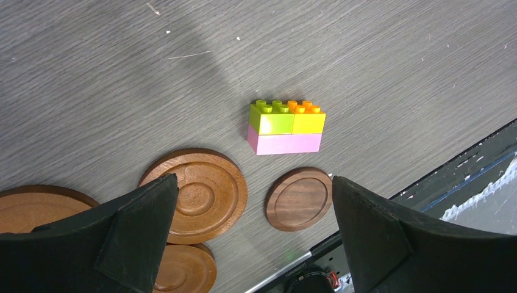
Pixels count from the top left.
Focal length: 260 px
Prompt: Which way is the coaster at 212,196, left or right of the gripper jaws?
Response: Horizontally, the coaster at 212,196 is offset from the gripper to the left.

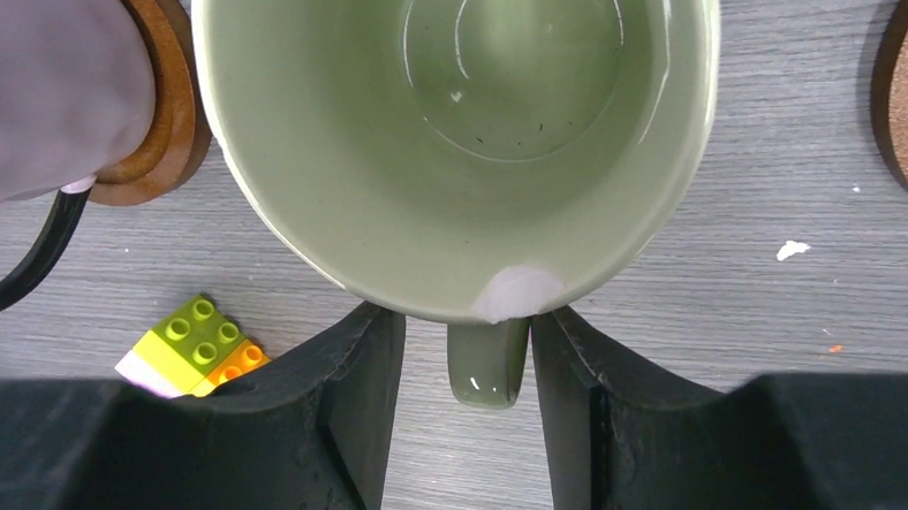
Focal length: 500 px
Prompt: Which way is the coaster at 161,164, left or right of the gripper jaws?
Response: Horizontally, the coaster at 161,164 is offset from the gripper to the left.

